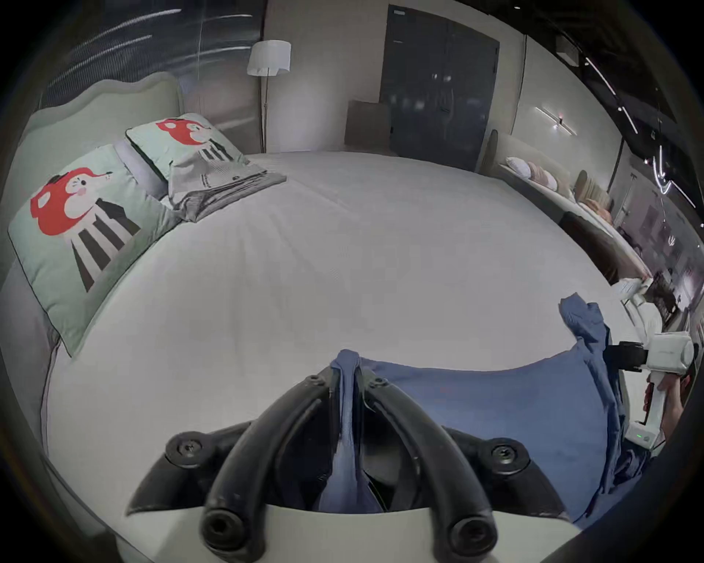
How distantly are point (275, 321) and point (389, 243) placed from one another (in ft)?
0.757

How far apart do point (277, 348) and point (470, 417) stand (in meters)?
0.206

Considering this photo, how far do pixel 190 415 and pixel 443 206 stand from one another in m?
0.654

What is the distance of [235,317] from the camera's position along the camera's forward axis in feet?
0.752

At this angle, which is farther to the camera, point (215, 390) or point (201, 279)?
point (201, 279)

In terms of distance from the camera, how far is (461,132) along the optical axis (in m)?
1.981

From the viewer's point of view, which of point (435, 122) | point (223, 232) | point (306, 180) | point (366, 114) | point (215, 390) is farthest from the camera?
point (435, 122)

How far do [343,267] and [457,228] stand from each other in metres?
0.299

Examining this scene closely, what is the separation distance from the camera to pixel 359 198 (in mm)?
491

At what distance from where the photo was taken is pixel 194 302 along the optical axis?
0.773 feet

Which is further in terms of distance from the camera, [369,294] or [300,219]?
[300,219]

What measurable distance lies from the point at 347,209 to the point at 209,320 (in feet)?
1.138

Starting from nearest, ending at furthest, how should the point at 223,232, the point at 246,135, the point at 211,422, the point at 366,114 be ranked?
the point at 211,422 → the point at 223,232 → the point at 366,114 → the point at 246,135

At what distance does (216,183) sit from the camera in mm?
499

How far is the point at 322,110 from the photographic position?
181.6 centimetres

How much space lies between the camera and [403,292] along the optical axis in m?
0.277

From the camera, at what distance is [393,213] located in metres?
0.443

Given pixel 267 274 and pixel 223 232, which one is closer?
pixel 267 274

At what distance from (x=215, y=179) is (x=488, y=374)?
785mm

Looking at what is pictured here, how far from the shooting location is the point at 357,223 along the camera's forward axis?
39.8cm

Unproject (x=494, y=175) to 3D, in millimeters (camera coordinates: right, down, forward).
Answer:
(1845, -1383, 2074)

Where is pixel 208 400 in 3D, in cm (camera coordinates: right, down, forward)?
(-14.5, 12.0, 15.5)

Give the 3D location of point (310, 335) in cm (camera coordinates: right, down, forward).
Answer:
(-4.7, 6.0, 22.2)
